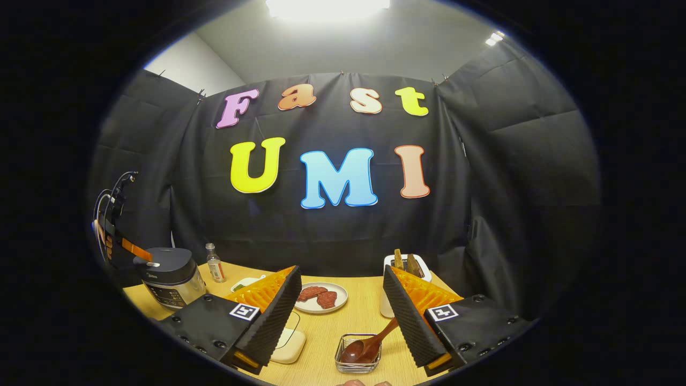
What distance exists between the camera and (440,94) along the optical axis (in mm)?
914

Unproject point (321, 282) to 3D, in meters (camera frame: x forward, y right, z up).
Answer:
(0.585, -0.092, -0.375)

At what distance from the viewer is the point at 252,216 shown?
2.481 feet

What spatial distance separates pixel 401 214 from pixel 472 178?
0.496m

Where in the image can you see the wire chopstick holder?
[347, 366]

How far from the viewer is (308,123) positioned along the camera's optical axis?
80.8cm

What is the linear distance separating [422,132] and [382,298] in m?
0.946

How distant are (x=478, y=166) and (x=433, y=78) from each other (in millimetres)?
942

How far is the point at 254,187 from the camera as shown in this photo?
2.452 feet

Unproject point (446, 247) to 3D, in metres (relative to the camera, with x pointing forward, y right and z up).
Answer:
(0.770, 0.543, -0.308)

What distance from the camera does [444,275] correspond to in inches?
28.41

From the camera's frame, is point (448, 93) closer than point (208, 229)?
No

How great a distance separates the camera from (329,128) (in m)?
0.817

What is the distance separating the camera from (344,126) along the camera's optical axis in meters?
0.826

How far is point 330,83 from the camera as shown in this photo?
0.843 meters

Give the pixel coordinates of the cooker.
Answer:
(169, 276)

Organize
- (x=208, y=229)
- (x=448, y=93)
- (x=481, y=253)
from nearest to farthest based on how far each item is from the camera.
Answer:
1. (x=481, y=253)
2. (x=208, y=229)
3. (x=448, y=93)

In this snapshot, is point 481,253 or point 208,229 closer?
point 481,253

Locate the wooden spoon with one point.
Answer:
(370, 346)

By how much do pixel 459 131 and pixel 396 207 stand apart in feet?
2.300
